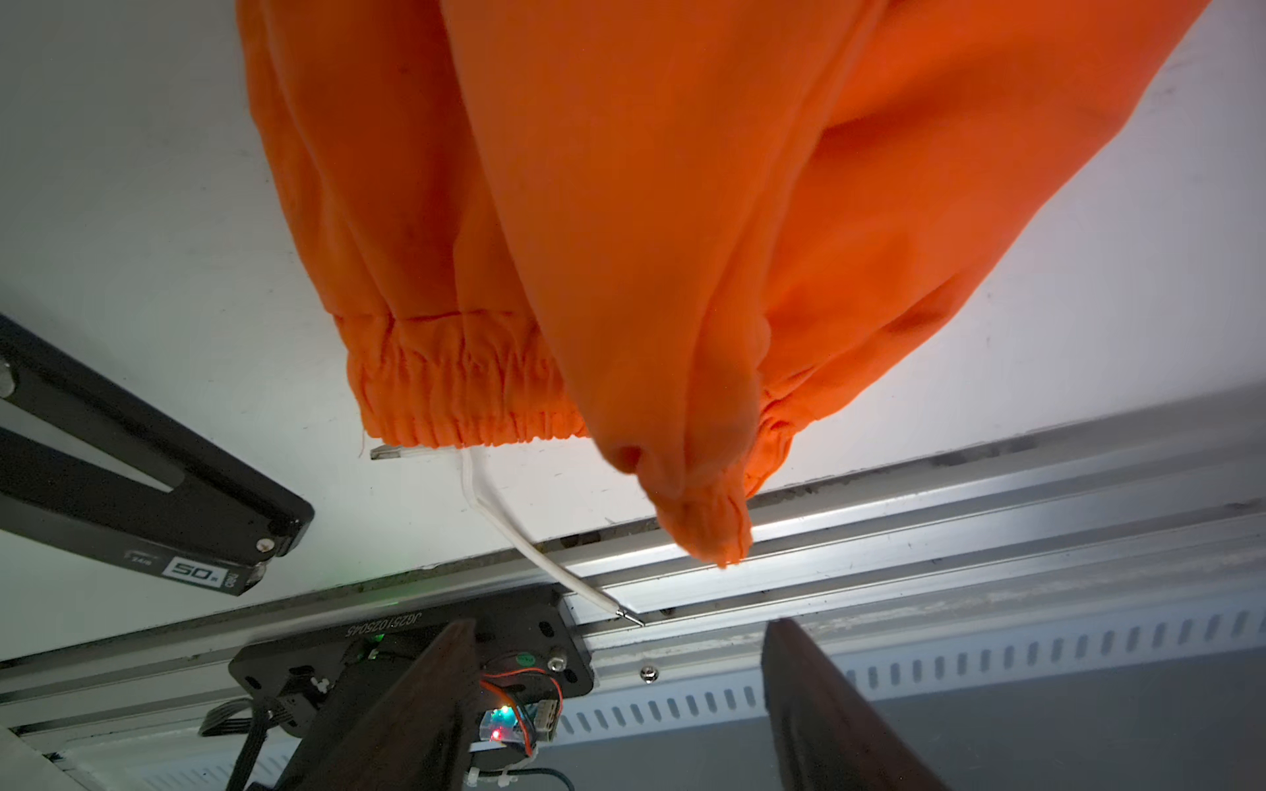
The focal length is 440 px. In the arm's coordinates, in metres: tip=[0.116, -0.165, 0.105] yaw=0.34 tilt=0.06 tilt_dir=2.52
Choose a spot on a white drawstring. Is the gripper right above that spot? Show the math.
White drawstring: at (472, 470)
Spot straight below the gripper: (635, 417)
Gap right in the image: about -0.075 m
Gap up in the image: about -0.030 m
Image right, in the arm's axes = (cos(yaw), sin(yaw)) = (cos(0.34), sin(0.34)) = (0.943, 0.333)
Image up, in the arm's axes = (-sin(yaw), cos(yaw)) = (-0.333, 0.943)
Move = gap right * image right + gap up * image up = -0.075 * (0.943, 0.333) + (-0.030) * (-0.333, 0.943) = (-0.061, -0.053) m
Goal = tip + move = (0.116, -0.165) + (-0.061, -0.053) = (0.055, -0.218) m
Distance to move = sqrt((-0.061)^2 + (-0.053)^2) = 0.081 m
Lined up (within 0.02 m)? 0.081 >= 0.02, so no
